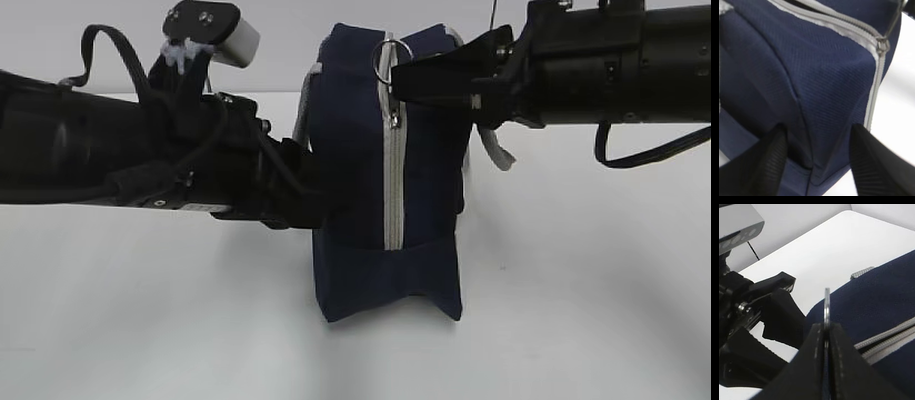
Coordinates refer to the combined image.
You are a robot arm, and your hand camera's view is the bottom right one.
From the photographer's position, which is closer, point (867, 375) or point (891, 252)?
point (867, 375)

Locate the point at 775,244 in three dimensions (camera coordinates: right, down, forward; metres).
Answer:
(-0.143, -0.197, 0.820)

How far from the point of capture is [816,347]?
3.66 inches

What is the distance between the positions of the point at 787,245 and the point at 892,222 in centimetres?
34.3

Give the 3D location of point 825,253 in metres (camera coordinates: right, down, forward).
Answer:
(0.024, -0.142, 0.694)

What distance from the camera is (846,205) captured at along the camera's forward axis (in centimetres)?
86.9

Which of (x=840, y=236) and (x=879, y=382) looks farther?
(x=840, y=236)

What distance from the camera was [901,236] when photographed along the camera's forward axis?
0.62m

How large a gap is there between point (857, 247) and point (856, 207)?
0.27 m

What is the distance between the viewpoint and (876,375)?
7.5 cm

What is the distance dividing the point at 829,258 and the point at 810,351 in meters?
0.59

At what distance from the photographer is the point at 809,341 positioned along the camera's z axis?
98 millimetres

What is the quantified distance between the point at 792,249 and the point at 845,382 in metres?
0.73

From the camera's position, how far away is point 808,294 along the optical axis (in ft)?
1.92

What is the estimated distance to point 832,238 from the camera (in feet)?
2.43

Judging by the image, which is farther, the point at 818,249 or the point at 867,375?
the point at 818,249

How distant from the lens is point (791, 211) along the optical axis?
0.79 metres

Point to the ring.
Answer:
(826, 308)
